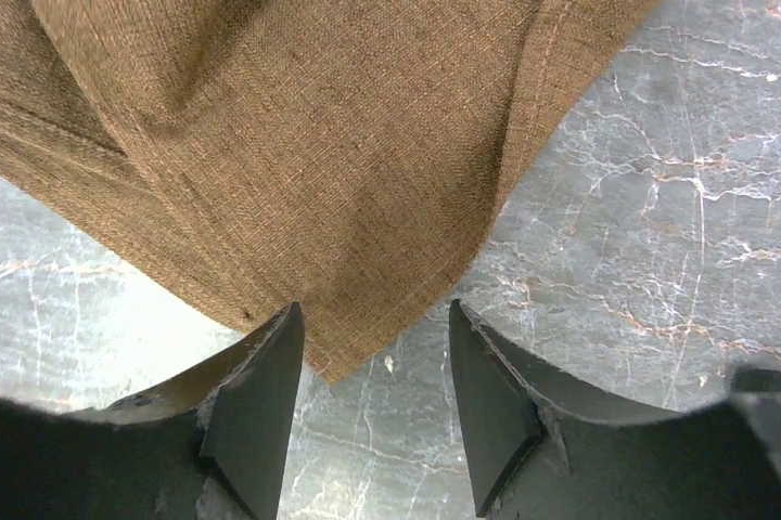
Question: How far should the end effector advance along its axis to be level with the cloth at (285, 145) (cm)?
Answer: 4.3

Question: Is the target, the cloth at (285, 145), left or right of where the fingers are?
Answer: left

